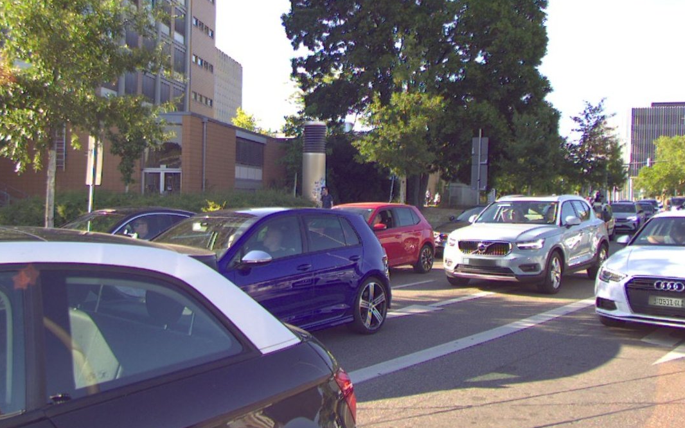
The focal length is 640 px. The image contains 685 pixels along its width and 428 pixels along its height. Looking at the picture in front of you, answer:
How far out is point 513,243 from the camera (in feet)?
35.7

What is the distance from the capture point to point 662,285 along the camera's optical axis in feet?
24.5

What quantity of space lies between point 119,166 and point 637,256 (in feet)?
66.0

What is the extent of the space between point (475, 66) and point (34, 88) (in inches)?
1155

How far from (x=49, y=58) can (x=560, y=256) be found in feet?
29.0

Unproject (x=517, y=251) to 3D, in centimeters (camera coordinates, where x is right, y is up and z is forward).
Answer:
(278, -58, 1089)

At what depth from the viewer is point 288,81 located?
259 ft

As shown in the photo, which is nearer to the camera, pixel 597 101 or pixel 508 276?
pixel 508 276

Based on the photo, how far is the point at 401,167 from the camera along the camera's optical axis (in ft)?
62.8

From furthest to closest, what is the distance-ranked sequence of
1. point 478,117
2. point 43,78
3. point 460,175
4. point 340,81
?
point 460,175
point 340,81
point 478,117
point 43,78

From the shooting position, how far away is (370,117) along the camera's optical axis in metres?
19.3

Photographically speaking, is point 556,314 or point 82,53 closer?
point 556,314

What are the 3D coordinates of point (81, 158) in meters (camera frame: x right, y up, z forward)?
(-12.74, 2.62, 29.65)

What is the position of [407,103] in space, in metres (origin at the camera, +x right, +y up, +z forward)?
(1.81, 3.12, 19.05)

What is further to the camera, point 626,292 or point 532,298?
point 532,298

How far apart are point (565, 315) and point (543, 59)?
32139mm

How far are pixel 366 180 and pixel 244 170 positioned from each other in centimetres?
1546

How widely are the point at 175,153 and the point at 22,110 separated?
24639 mm

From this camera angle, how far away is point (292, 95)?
7869 cm

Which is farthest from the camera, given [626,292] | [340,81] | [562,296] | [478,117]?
[340,81]

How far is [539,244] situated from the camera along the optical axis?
10.9m

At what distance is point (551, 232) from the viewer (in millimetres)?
11151

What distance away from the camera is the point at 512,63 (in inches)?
1466
